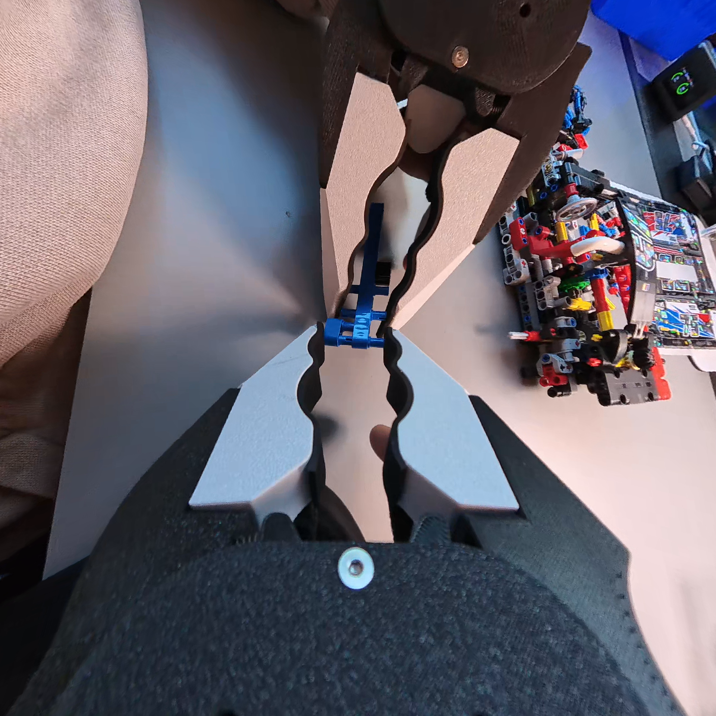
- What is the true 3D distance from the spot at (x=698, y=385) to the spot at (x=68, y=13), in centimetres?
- About 56.2 centimetres.
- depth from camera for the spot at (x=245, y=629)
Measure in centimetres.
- About 4.3 centimetres.
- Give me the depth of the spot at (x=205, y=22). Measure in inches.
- About 6.7 inches.
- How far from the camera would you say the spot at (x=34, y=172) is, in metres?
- About 0.089 metres.
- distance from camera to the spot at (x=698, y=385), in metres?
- About 0.340 metres.
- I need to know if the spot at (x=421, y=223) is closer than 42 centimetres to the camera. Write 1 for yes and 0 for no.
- 1
